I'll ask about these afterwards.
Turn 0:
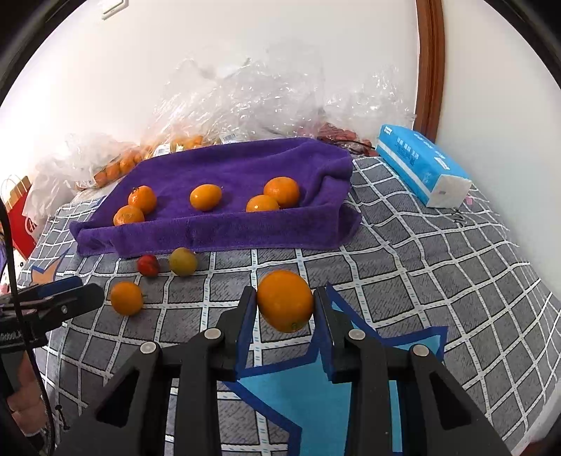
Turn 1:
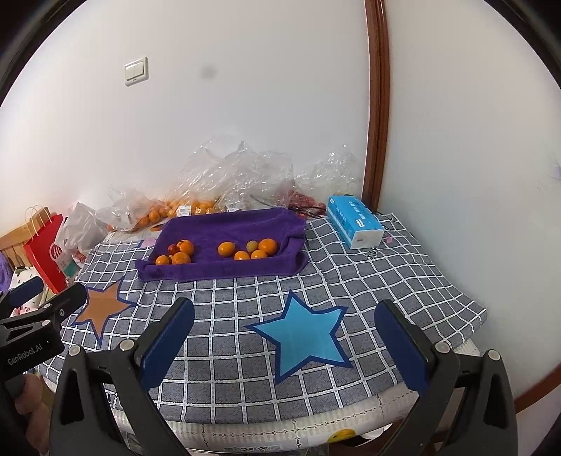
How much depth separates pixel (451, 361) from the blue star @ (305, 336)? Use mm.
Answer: Roughly 262 millimeters farther from the camera.
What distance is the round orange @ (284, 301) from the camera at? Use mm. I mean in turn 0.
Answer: Roughly 100 millimeters from the viewpoint.
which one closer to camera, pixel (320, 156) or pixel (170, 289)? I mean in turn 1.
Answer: It looks like pixel (170, 289) is nearer.
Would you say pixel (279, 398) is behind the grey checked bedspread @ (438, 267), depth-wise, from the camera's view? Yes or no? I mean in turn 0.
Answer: no
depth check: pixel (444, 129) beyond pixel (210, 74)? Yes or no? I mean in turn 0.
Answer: yes
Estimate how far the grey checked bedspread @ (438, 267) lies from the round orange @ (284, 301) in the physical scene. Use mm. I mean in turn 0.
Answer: About 168 millimeters apart.
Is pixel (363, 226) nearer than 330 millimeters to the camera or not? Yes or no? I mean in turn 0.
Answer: yes
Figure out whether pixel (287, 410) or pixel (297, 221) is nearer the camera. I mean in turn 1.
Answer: Pixel (287, 410).
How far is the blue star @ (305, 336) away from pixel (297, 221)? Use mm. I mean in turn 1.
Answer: Around 288 millimeters, point to point.
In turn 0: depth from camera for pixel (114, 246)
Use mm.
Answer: Approximately 196 millimeters.
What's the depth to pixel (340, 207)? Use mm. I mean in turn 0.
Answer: Looks like 222 millimeters.
